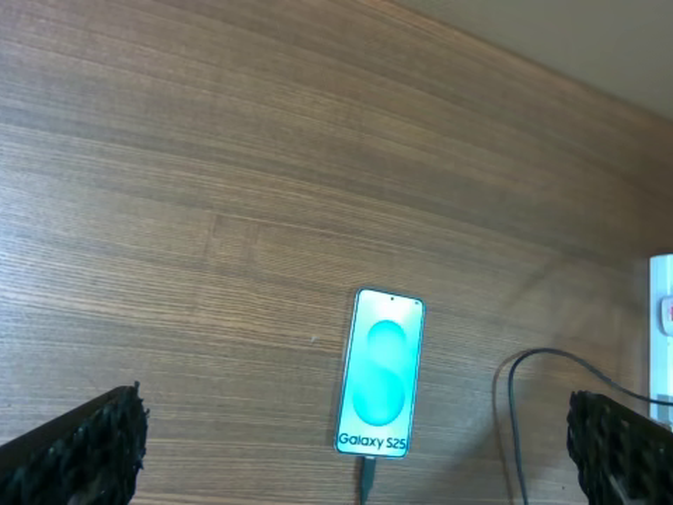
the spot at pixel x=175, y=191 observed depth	39.7 centimetres.
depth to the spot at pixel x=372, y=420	40.4 centimetres.
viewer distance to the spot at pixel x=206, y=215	40.1 centimetres.
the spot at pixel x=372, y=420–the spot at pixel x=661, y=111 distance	59.7 centimetres.
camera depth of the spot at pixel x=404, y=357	42.4 centimetres.
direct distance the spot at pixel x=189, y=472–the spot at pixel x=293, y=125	31.4 centimetres.
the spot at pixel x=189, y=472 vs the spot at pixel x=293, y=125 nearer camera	The spot at pixel x=189, y=472.
